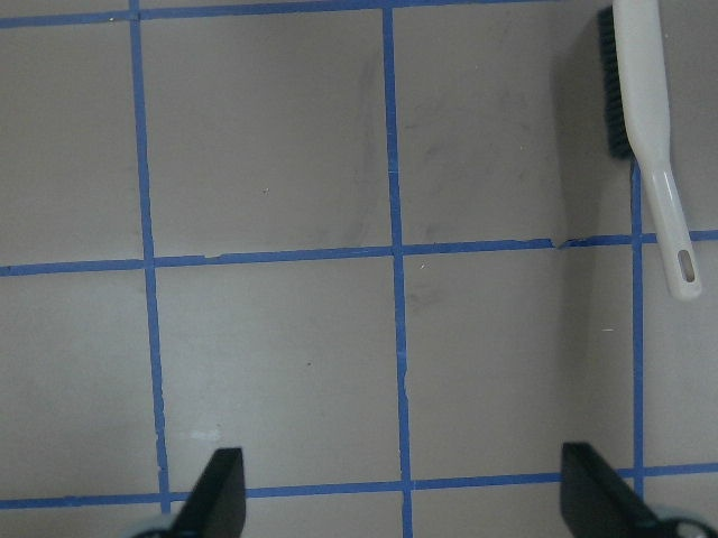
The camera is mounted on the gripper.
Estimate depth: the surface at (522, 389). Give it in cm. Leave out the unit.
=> 52.2
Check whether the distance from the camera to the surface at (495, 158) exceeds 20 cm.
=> yes
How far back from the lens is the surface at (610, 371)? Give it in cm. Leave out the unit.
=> 52.2
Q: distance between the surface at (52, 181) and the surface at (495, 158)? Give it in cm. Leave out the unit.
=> 43.0
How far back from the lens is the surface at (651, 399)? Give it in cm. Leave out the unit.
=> 52.4
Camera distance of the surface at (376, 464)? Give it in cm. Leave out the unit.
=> 52.5
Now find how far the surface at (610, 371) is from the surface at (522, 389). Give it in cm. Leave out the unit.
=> 9.1
